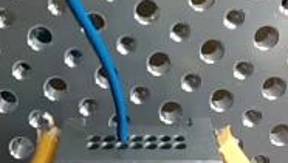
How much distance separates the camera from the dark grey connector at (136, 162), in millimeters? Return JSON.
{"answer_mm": 113}
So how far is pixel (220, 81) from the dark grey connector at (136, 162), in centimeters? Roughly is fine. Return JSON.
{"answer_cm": 7}
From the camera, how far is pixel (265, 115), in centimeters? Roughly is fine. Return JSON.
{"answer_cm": 18}
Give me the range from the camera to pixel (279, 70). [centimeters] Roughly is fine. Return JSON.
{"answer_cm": 18}
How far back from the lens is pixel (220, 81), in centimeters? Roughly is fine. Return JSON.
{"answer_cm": 18}
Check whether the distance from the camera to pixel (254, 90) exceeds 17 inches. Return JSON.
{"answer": false}
